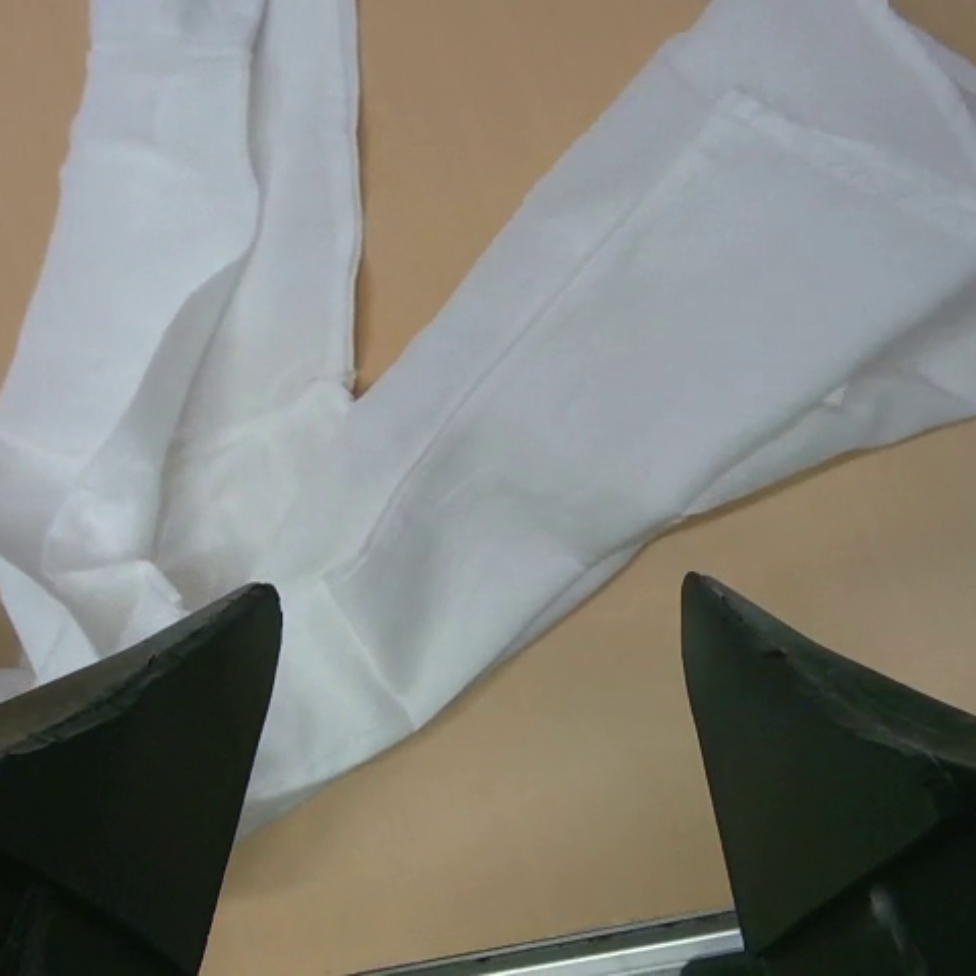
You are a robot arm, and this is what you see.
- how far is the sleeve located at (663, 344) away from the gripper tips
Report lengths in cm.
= 21.1
